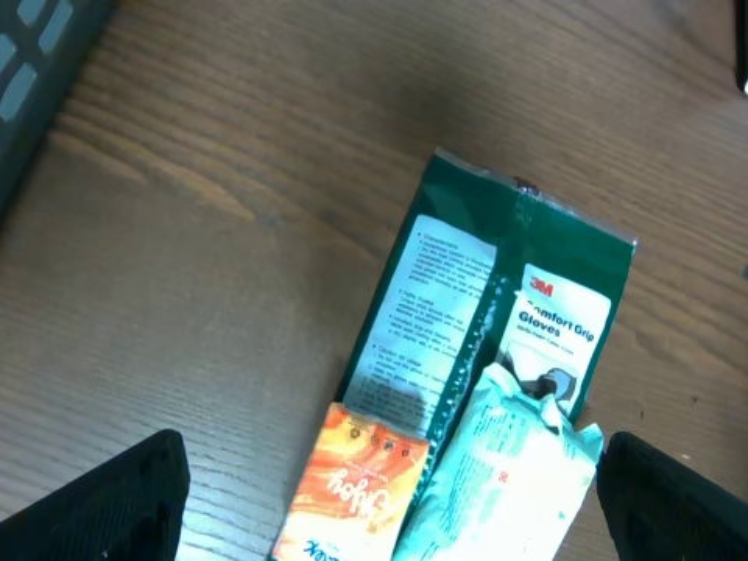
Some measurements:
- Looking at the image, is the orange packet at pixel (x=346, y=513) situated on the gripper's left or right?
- left
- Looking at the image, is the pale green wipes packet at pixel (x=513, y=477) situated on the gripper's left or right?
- right
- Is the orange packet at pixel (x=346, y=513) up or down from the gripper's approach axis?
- down
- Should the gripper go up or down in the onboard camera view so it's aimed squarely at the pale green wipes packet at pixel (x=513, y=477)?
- down
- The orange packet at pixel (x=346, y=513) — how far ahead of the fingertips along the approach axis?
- roughly 3.5 in
